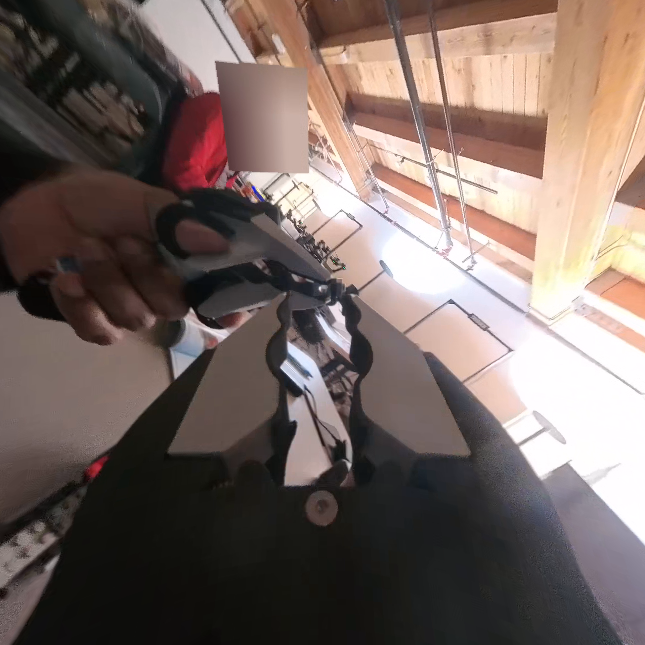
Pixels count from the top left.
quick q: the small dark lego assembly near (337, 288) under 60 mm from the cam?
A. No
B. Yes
A. No

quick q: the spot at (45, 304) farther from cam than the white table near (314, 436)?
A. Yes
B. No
B. No

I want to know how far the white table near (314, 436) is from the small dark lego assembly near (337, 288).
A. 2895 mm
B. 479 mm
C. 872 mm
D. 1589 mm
B. 479 mm

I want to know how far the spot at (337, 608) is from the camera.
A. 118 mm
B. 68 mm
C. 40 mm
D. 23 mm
C. 40 mm

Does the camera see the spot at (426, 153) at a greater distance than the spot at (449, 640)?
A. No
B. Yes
B. Yes

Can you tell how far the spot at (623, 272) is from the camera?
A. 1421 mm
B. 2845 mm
B. 2845 mm

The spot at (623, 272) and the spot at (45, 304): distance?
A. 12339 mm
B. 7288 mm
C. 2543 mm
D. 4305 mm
D. 4305 mm

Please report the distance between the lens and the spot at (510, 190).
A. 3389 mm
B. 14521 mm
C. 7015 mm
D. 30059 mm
A. 3389 mm

